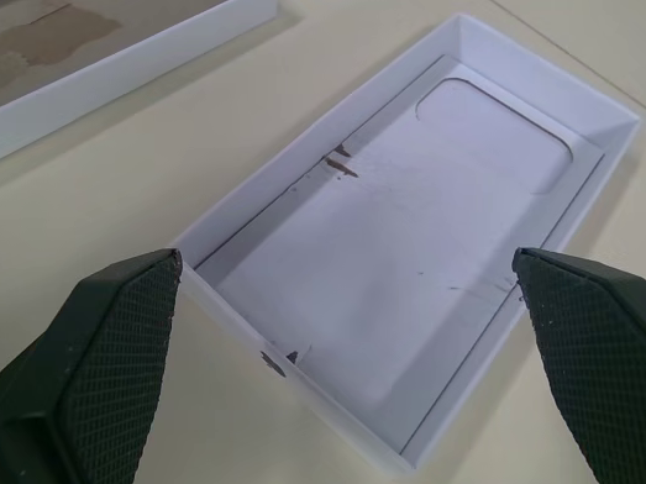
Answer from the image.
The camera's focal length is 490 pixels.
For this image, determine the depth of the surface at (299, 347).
16.4 cm

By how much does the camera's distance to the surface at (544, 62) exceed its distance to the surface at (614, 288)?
16.1 cm

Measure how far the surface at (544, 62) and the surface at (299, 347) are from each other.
18.3 cm

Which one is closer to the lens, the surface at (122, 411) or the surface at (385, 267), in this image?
The surface at (122, 411)

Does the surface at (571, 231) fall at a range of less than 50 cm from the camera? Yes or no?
Yes

